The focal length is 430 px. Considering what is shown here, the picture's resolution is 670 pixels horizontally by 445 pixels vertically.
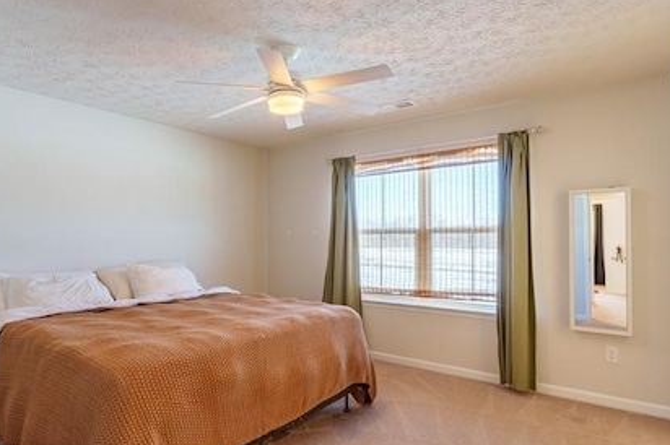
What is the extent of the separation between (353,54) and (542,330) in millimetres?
2739

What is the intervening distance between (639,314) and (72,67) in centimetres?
444

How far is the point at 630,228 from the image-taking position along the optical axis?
11.6ft

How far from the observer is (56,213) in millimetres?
3295

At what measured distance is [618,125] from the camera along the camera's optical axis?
3628mm

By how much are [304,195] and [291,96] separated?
8.79 ft

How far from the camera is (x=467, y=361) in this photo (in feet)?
13.6

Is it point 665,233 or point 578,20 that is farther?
point 665,233

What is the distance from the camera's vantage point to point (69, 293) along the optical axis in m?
2.92

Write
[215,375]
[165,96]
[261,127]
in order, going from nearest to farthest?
[215,375], [165,96], [261,127]

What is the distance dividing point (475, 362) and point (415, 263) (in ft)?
3.52

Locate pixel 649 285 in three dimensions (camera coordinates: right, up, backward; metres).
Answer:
(2.24, -0.47, -3.50)

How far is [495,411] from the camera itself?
10.9 ft

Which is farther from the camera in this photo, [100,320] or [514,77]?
[514,77]

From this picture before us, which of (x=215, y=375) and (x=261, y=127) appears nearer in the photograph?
(x=215, y=375)

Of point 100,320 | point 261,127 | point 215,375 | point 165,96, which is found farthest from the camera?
point 261,127

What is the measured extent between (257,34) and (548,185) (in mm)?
2710

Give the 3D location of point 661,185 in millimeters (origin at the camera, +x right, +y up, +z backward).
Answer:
(2277, 252, -3481)

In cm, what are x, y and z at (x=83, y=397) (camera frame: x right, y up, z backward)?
(-107, -75, -165)

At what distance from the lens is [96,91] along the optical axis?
3.20 meters

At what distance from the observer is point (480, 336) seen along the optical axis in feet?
13.4

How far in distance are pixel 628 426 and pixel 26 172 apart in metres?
4.78

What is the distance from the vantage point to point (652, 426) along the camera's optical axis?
10.6ft
